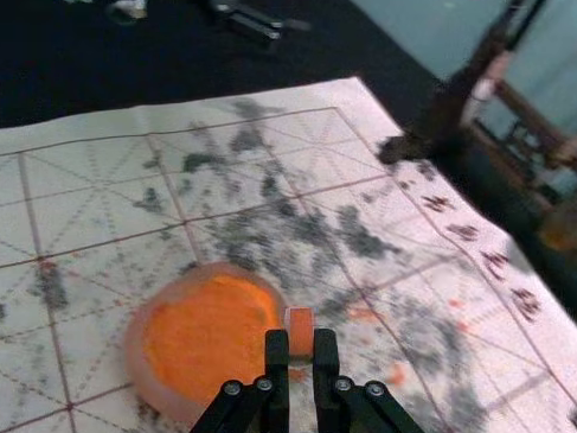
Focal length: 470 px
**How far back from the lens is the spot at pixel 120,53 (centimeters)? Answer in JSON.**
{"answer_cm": 45.6}

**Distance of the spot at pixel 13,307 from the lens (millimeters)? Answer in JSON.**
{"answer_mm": 278}

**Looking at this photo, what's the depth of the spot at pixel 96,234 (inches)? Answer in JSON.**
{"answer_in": 12.7}

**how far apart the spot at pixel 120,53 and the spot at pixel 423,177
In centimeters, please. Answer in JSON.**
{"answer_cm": 32.1}

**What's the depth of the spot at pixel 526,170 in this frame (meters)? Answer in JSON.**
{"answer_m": 0.361}

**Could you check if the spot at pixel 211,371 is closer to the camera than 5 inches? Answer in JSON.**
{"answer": false}

